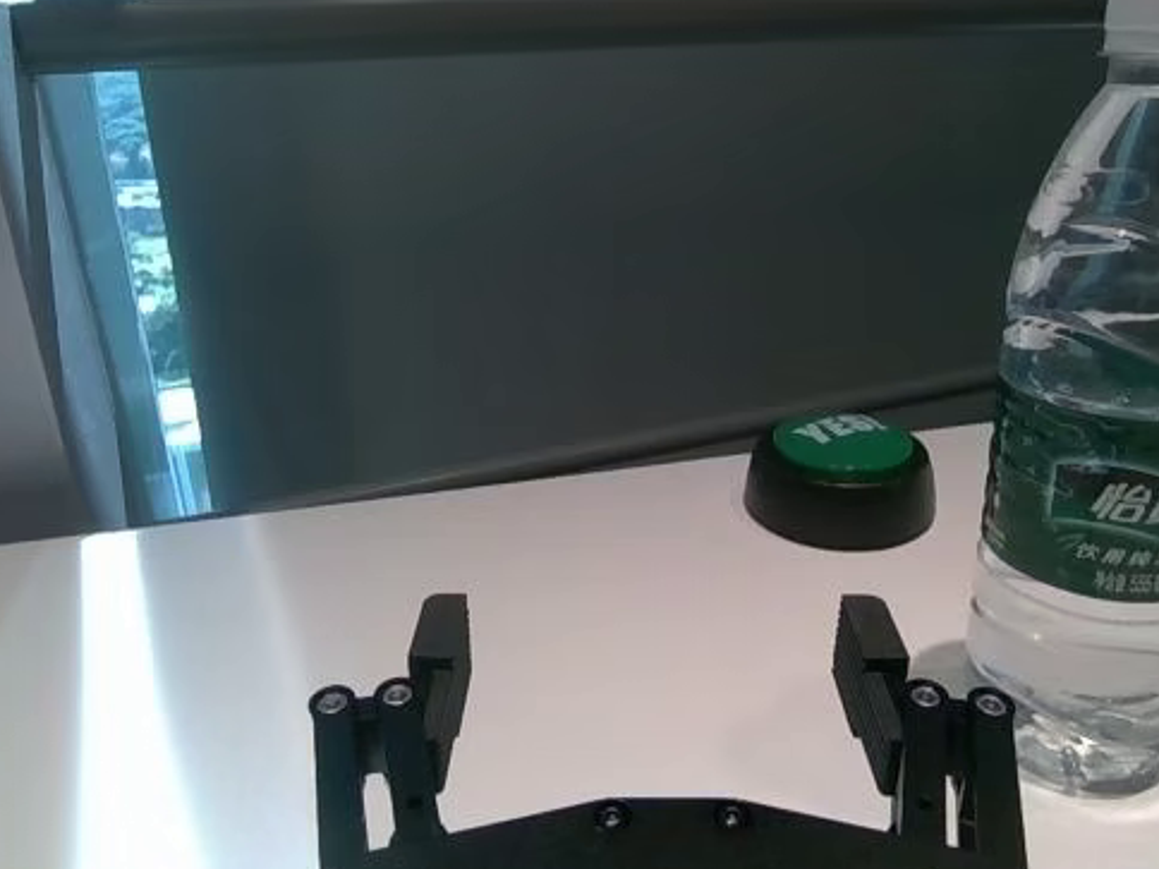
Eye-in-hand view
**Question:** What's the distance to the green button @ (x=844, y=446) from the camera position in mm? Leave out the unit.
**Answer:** 422

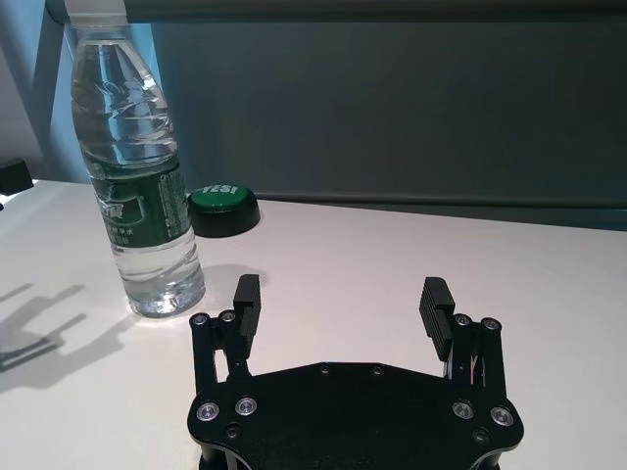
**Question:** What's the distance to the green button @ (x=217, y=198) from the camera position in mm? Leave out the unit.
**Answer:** 429

